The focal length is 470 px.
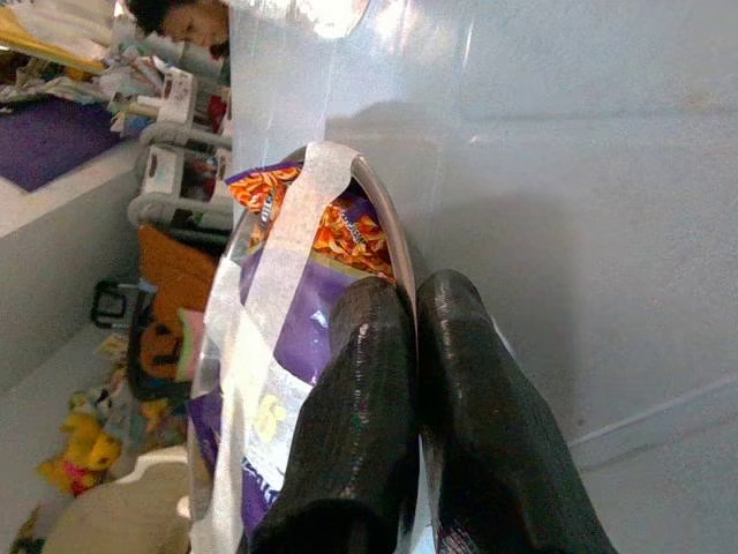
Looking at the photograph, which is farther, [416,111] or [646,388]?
[416,111]

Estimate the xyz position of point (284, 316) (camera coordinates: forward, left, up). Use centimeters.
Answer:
(13.6, 2.6, -1.3)

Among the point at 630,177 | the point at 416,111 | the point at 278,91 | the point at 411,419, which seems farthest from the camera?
the point at 278,91

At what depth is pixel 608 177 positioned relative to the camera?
0.291 ft

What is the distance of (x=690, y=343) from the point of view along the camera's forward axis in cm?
7.4

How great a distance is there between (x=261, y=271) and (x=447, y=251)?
6.3 centimetres

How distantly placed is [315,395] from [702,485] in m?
0.061

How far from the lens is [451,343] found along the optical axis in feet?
0.229

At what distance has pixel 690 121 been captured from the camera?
7.8 cm

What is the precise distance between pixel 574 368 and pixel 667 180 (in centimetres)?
3.8

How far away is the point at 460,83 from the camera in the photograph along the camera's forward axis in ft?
0.433

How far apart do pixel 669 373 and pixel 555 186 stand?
0.042m

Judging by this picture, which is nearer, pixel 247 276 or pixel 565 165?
pixel 565 165

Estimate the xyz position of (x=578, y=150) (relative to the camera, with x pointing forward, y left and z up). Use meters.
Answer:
(0.095, -0.042, 0.025)

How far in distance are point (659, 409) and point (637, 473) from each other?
1.2cm

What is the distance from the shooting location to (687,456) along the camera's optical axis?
0.073 m

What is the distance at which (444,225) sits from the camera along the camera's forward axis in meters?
0.132

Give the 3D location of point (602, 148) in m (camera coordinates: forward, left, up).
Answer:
(0.090, -0.045, 0.024)

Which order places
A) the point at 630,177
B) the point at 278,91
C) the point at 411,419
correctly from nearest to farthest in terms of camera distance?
the point at 411,419
the point at 630,177
the point at 278,91

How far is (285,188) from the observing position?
156mm

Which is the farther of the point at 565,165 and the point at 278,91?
the point at 278,91

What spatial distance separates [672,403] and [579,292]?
0.081 feet

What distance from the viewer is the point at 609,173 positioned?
0.089 metres
